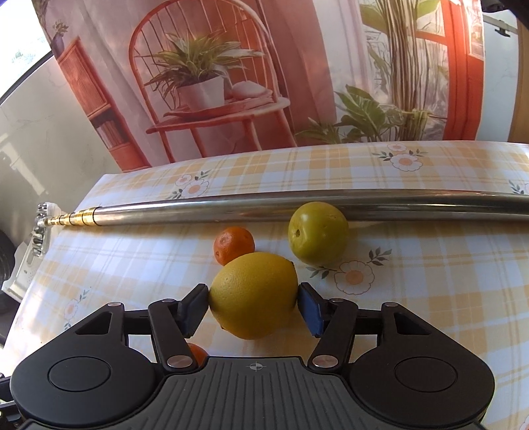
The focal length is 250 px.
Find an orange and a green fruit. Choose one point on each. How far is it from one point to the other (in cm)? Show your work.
Orange: at (235, 242), depth ≈ 19.7 cm
Green fruit: at (318, 229), depth ≈ 16.6 cm
Offset across the image ≈ 5.9 cm
Depth offset = 19.7 - 16.6 = 3.1 cm
Distance = √(offset across the image² + depth offset²) = √(5.9² + 3.1²) = 6.7 cm
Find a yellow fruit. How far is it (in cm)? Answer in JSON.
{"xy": [254, 291], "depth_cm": 11.9}
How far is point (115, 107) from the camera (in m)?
0.65
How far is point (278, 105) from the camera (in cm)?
55.6
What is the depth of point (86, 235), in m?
0.34
